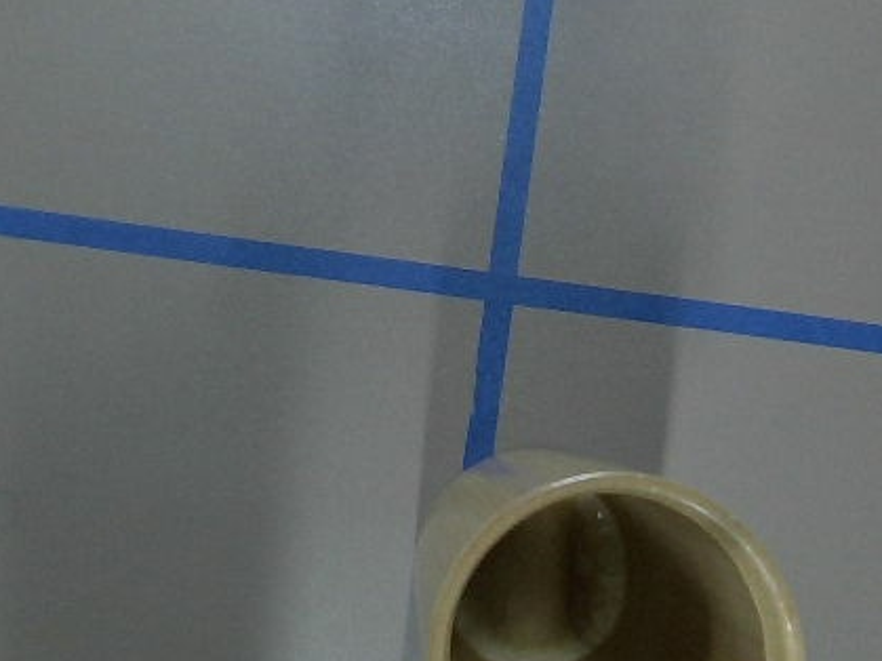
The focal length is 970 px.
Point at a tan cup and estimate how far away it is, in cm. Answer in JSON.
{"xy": [615, 655], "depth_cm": 31.6}
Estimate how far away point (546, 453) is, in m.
0.33
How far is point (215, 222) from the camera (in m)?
0.34
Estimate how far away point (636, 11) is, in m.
0.34
